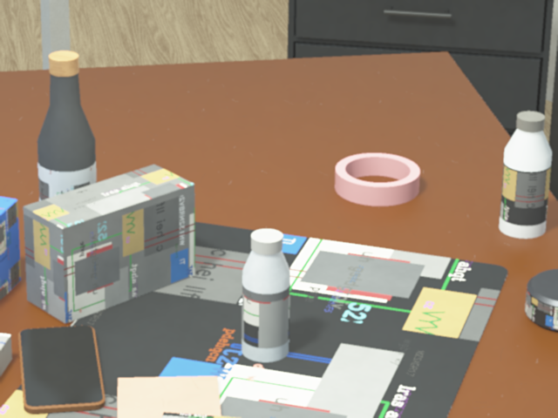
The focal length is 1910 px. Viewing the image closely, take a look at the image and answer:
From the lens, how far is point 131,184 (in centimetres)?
196.1

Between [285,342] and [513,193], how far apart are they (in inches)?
14.97

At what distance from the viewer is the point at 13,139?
2341 millimetres

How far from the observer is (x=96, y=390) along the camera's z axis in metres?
1.774

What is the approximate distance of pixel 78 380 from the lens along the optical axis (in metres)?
1.791

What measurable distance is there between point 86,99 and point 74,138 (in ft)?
1.679

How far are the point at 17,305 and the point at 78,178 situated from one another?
0.144 metres

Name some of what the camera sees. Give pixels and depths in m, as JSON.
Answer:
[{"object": "bottle", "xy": [526, 178], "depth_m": 2.081}, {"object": "box", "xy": [109, 242], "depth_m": 1.911}]

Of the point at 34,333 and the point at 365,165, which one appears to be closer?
the point at 34,333

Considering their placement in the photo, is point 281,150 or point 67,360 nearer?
point 67,360

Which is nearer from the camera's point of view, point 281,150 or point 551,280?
point 551,280

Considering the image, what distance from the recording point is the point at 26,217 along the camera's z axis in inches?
75.13

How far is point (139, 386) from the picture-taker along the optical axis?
1.788 m

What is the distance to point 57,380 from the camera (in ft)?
5.873

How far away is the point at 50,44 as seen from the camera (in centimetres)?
338.0

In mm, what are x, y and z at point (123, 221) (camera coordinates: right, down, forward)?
(-156, 13, 1915)

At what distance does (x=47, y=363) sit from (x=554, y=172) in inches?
107.49

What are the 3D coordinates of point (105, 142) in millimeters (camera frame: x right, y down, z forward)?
(-211, -81, 2339)
